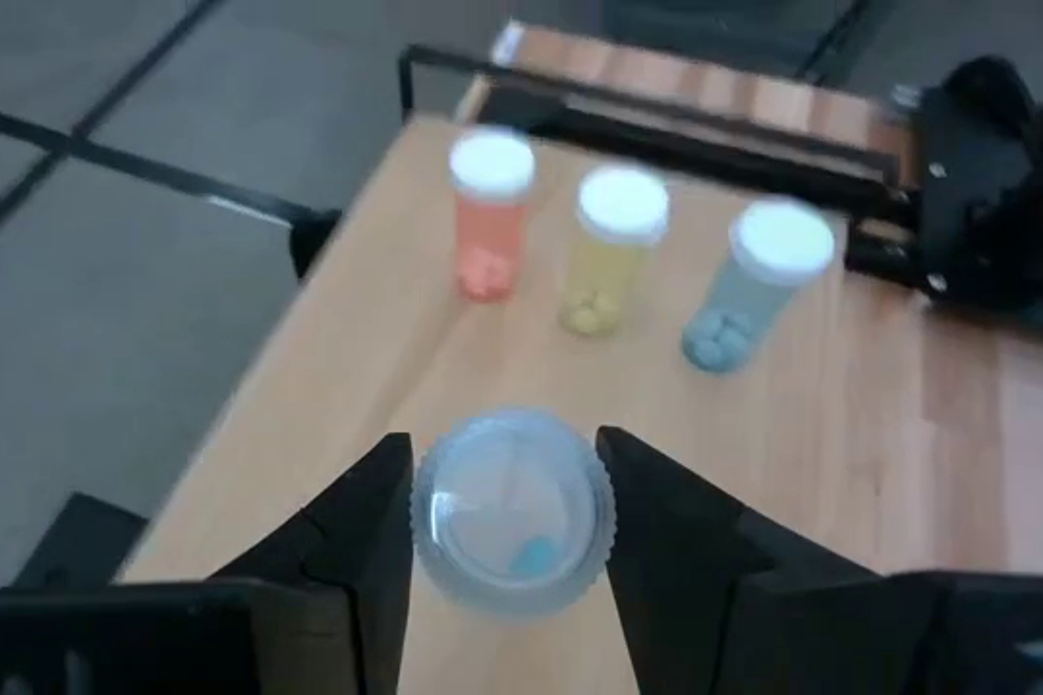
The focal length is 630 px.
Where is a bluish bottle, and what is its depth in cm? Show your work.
Position in the image: (510, 516)
Endpoints: (513, 410), (513, 614)
Size in the image = 614 − 410 = 204 px
Actual size ≈ 3.0 cm
Distance = focal length × actual size / size in the image = 630 × 3.0 / 204 = 9.3 cm
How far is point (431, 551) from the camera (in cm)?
9.2
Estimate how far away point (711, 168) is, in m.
0.453
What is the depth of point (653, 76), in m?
0.521
